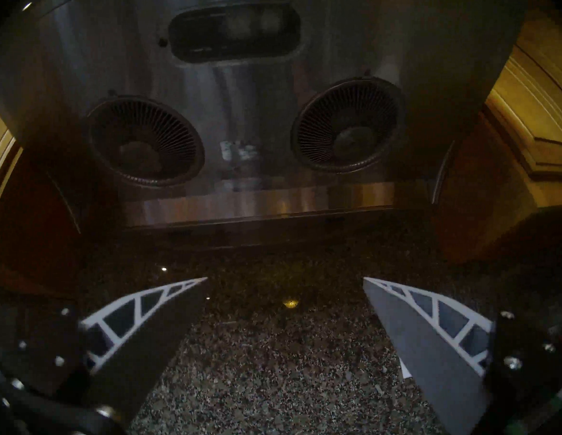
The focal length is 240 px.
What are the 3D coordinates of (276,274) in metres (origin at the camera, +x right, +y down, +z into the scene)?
(-0.010, 0.128, 0.523)

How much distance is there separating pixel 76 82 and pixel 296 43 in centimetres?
32.1

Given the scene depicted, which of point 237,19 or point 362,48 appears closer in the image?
point 237,19

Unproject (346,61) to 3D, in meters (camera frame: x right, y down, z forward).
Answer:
(0.092, -0.221, 0.307)

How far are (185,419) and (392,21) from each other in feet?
2.403

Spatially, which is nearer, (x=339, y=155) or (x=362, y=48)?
(x=362, y=48)

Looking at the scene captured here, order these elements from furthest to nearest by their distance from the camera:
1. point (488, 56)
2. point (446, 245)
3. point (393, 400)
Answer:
point (446, 245) > point (393, 400) > point (488, 56)

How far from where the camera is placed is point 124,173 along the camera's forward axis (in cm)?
44.7

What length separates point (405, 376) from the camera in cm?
41.2

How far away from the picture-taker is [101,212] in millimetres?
526

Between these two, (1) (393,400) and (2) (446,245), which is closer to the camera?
(1) (393,400)

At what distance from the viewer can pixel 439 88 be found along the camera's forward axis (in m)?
0.346

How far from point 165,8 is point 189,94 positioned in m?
0.121

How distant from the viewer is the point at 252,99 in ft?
1.138

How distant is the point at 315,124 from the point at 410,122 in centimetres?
18.2

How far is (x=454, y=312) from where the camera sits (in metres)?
0.065

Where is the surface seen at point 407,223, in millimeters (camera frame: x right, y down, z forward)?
(329, 16, 586)

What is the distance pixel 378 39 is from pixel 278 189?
339 millimetres

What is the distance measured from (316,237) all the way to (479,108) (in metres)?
0.437

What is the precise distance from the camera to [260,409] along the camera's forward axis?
0.392m

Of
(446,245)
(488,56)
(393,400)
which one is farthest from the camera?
(446,245)

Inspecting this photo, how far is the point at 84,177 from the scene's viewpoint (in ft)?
1.466

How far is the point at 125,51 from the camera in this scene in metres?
0.259
